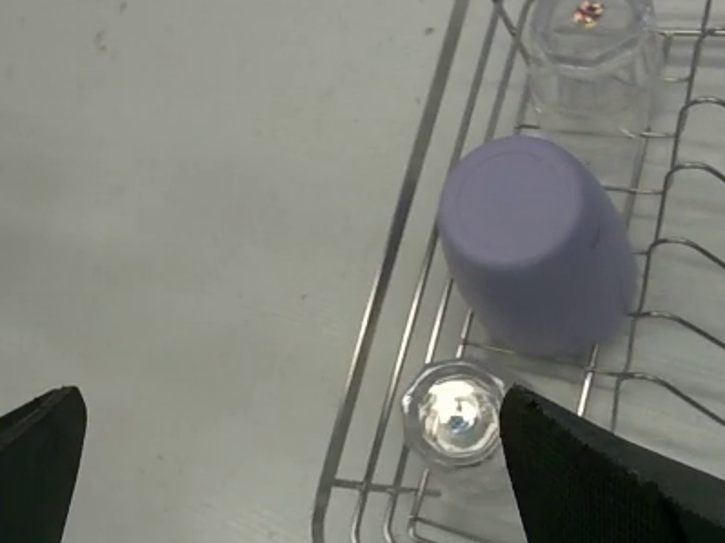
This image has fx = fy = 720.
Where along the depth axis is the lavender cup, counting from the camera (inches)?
Around 9.8 in
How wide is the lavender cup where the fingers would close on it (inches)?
Around 2.5 in
